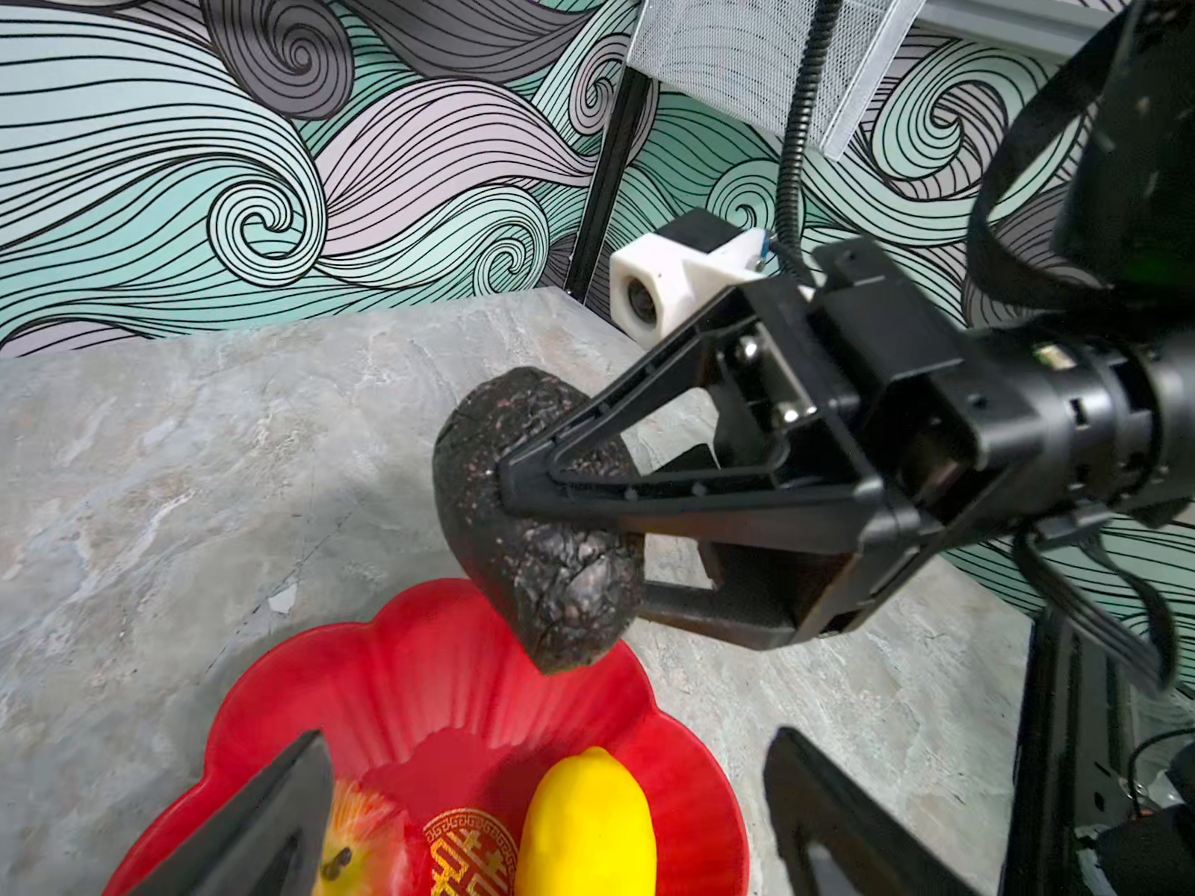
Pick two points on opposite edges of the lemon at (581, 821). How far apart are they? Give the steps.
True span ~ 5.7 cm
Opposite edges: (525, 821), (652, 821)
Span in the image = 652 - 525 = 127 px
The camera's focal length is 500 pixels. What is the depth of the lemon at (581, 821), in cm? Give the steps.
Distance = focal length * true span / span in the image = 500 * 5.7 / 127 = 22.4 cm
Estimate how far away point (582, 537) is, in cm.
12.5
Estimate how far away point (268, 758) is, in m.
0.225
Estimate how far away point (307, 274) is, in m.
0.562
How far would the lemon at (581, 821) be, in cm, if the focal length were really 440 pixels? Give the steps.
Distance = focal length * true span / span in the image = 440 * 5.7 / 127 = 19.7 cm
